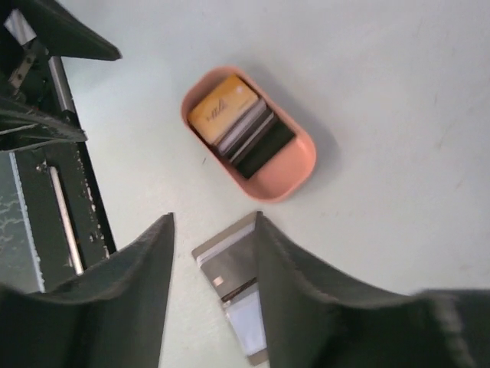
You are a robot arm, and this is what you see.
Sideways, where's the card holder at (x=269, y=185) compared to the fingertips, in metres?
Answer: right: 0.069
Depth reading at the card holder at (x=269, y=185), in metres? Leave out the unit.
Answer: 0.424
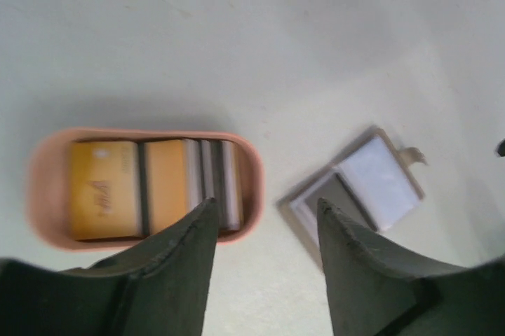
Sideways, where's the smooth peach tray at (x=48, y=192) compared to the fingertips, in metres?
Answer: left: 0.192
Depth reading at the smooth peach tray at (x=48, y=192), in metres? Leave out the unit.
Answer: 0.262
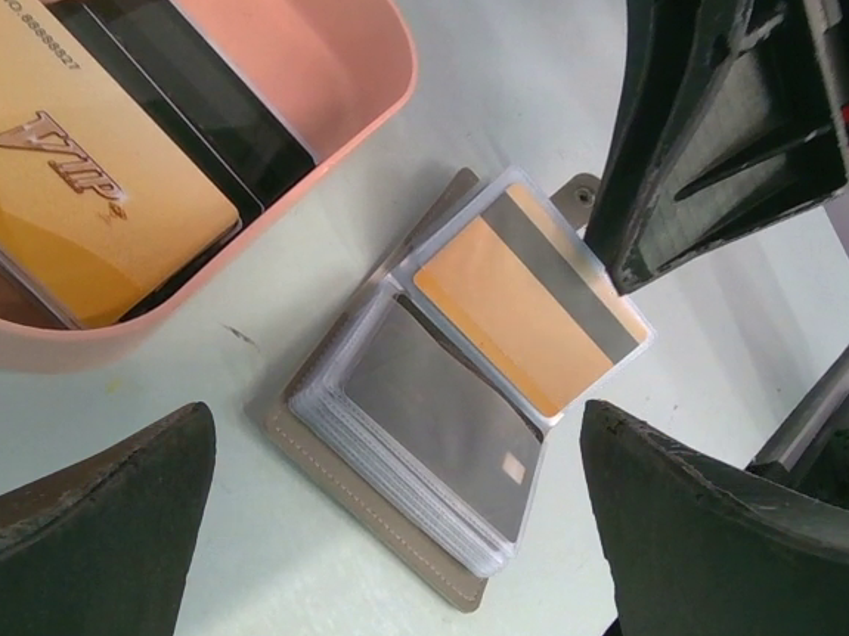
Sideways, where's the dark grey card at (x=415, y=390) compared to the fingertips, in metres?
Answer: right: 0.006
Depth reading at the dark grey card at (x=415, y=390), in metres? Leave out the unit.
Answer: 0.221
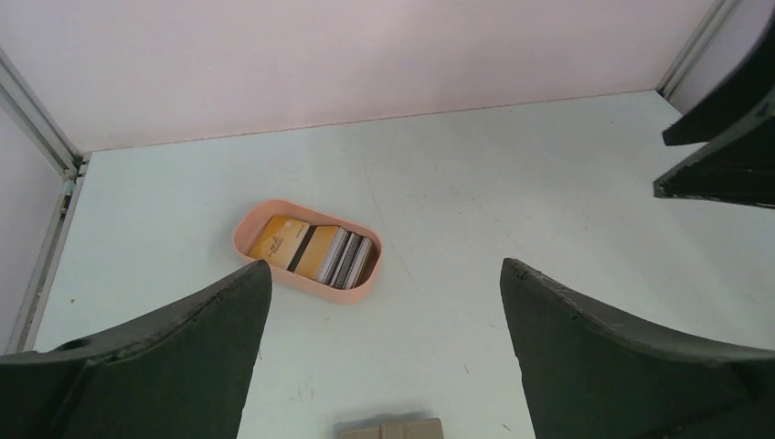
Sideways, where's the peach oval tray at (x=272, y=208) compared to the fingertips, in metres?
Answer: left: 0.162
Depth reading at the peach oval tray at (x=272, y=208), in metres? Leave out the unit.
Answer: 0.554
